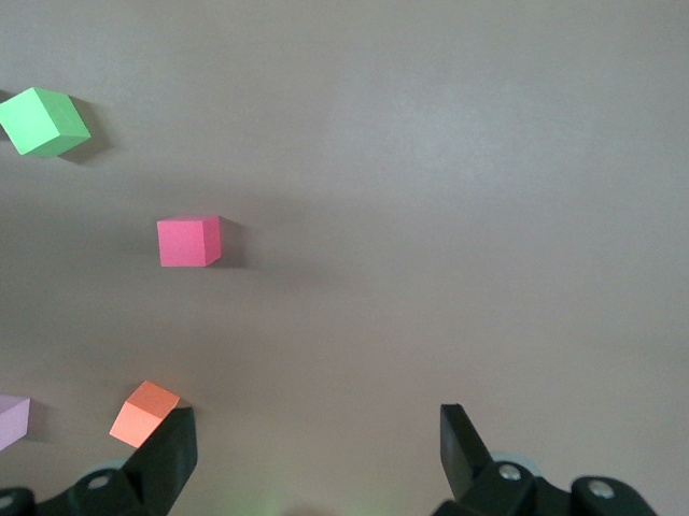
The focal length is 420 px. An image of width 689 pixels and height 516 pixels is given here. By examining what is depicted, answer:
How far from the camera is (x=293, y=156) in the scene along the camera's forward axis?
55.6cm

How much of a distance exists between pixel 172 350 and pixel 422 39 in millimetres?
561

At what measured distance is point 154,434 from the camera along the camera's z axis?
0.127 m

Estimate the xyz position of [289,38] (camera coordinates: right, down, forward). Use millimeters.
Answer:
(-73, -280, 522)

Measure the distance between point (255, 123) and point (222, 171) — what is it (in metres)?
0.080

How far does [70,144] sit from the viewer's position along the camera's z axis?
1.800 feet

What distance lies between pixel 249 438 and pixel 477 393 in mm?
363

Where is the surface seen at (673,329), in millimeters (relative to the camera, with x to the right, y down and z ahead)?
(462, 99, 585)

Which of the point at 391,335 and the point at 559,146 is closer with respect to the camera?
the point at 559,146

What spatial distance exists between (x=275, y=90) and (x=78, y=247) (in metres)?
0.365

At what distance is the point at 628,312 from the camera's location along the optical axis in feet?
1.910

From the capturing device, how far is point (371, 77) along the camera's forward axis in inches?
20.80

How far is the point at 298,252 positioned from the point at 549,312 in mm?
365

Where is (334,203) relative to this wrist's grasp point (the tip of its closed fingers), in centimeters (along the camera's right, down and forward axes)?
(-0.7, -13.6, 40.4)

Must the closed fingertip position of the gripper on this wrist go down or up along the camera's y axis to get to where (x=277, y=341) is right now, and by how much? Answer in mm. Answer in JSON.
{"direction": "down", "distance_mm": 62}

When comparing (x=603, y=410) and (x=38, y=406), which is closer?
(x=603, y=410)

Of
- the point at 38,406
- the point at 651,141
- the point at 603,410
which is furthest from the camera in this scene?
the point at 38,406

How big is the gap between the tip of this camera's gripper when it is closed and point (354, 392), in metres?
0.491

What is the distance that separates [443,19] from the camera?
51.0cm

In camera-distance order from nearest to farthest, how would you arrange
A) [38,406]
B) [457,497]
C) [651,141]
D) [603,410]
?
[457,497], [651,141], [603,410], [38,406]

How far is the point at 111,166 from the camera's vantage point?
57.0 cm

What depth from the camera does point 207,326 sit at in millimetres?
619

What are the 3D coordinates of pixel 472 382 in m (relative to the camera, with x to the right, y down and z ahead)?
(0.186, 0.183, 0.619)

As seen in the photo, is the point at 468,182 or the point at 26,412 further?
the point at 26,412

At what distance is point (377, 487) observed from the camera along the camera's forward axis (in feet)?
2.197

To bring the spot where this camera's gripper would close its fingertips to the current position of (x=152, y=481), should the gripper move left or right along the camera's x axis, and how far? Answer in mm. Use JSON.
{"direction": "left", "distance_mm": 44}

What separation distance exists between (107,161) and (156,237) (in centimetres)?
12.1
